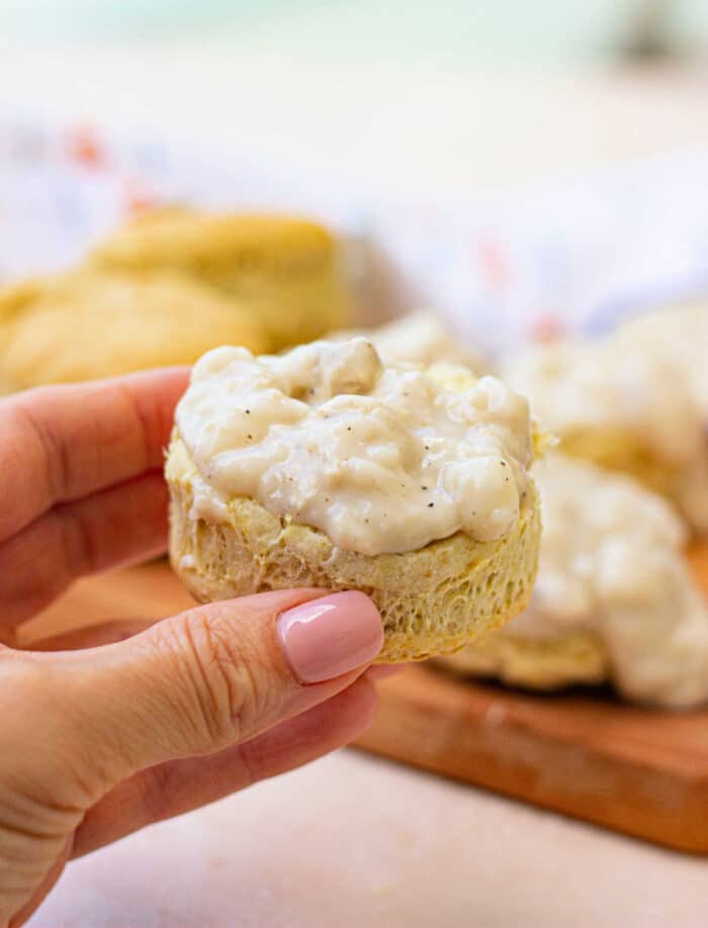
Q: The spot at pixel (143,410) — depth?
A: Depth: 28.5 cm.
Q: Taking the biscuit half seen at (393,581) as the reference, how far behind it is the biscuit in background seen at (244,264) in depth?
A: Around 20.5 cm, I think.
Q: Checking: how far is the biscuit half seen at (393,581) from the biscuit in background seen at (244,264)?
A: About 21.7 cm.
